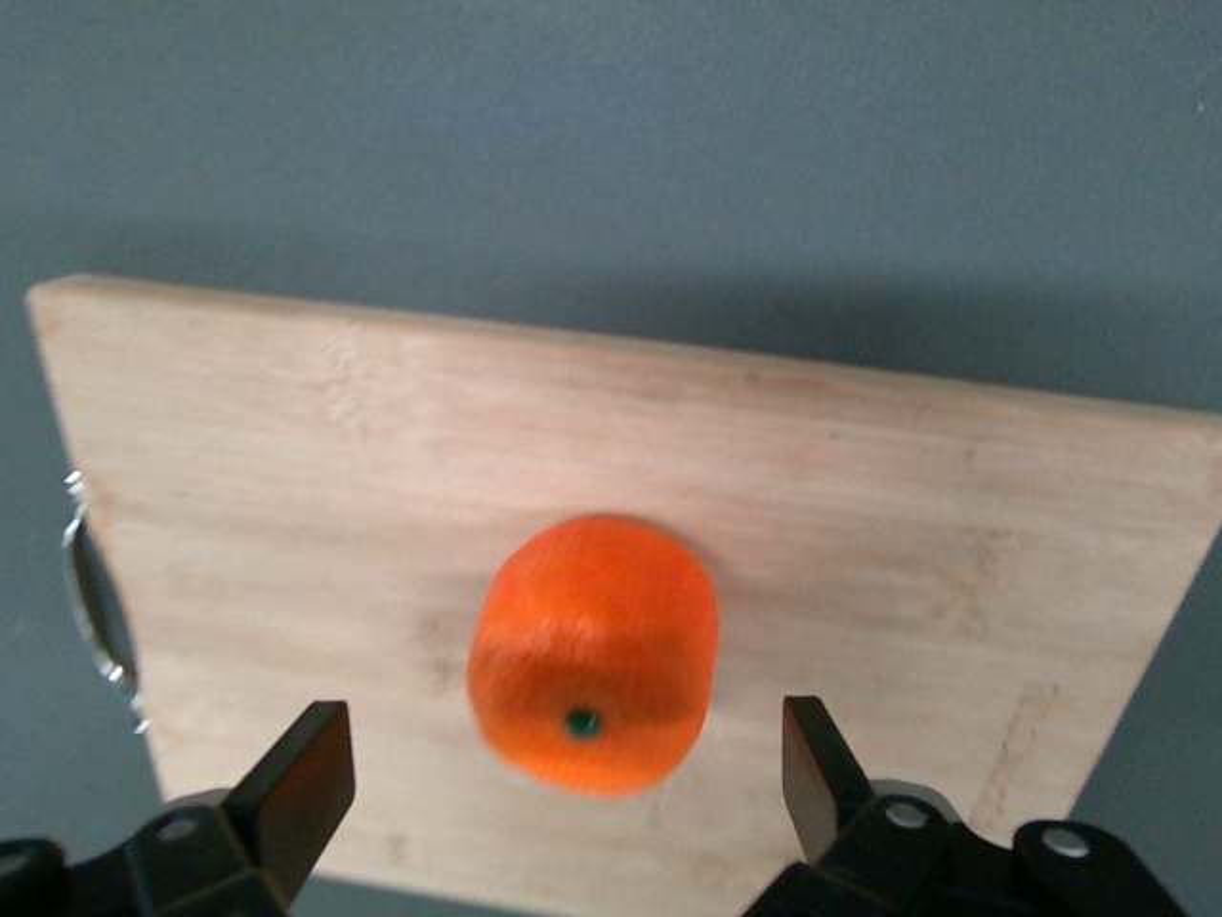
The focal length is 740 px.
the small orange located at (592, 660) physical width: 0.060 m
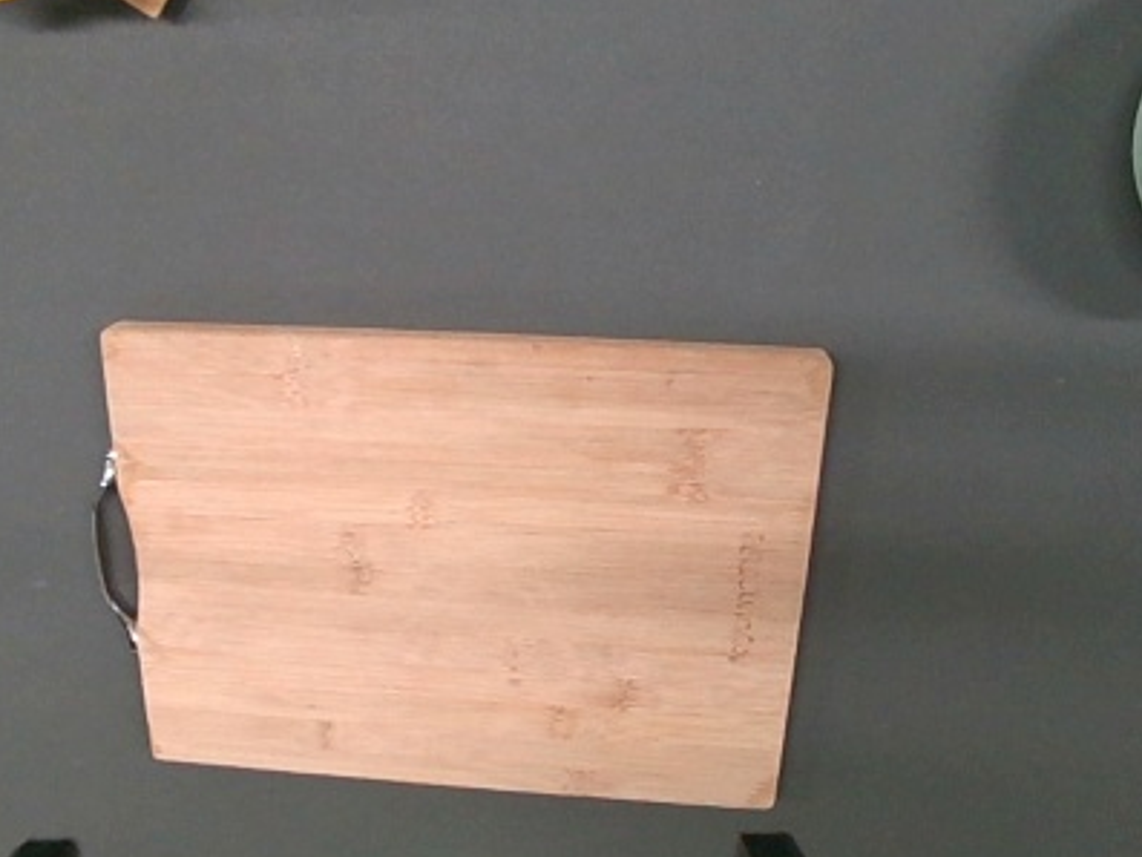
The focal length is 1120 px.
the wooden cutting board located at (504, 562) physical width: 0.324 m
